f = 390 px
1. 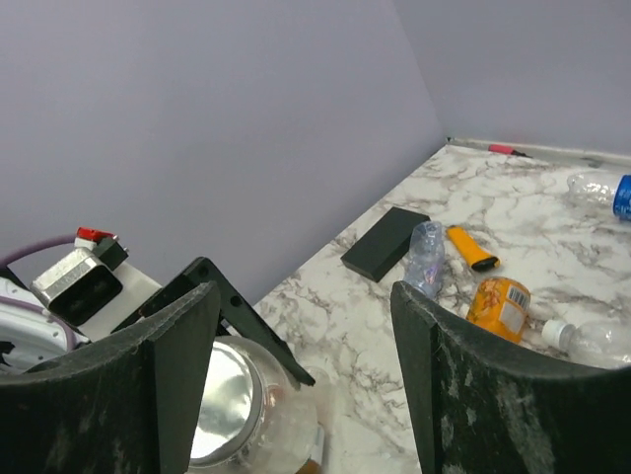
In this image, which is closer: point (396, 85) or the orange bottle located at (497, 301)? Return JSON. {"result": "orange bottle located at (497, 301)"}
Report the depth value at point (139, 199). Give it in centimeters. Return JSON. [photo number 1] {"result_cm": 71.0}
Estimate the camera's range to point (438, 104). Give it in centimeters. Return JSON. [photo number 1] {"result_cm": 91.5}
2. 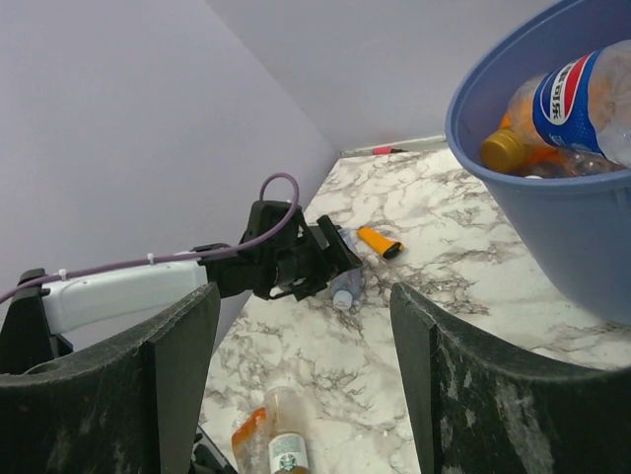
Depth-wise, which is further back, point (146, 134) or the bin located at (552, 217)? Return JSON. {"result": "point (146, 134)"}
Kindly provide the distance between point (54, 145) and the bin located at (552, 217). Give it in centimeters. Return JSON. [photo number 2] {"result_cm": 78.4}
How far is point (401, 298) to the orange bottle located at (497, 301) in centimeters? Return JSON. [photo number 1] {"result_cm": 39.4}
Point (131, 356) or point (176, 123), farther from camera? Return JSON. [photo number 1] {"result": "point (176, 123)"}
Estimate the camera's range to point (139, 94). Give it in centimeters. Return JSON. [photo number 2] {"result_cm": 77.1}
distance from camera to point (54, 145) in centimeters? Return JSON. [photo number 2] {"result_cm": 69.2}
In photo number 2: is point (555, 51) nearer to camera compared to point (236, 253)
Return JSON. {"result": true}
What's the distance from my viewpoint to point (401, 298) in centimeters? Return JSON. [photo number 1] {"result_cm": 12.7}
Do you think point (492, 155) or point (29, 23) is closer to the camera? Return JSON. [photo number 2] {"result": "point (492, 155)"}
